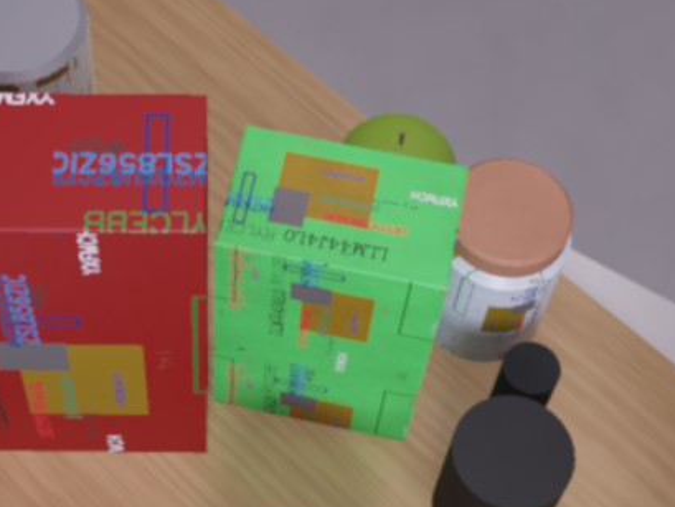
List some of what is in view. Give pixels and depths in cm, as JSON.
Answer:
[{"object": "jar", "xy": [504, 258], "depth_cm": 69.0}, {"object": "cylinder", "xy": [502, 478], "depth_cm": 67.1}, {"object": "box", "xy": [332, 279], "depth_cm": 62.6}]

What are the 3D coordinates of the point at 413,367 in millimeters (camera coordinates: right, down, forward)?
(33, 50, 680)

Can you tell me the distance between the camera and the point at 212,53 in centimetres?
86.0

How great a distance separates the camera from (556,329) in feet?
2.589

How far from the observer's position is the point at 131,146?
0.572 m

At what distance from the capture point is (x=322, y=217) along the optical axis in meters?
0.628

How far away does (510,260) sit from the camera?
0.689 m

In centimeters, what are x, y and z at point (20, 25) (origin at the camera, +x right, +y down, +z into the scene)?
(-15.3, -11.0, 72.5)

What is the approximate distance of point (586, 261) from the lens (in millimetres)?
814

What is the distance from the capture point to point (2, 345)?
633mm

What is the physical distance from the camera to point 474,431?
26.79 inches
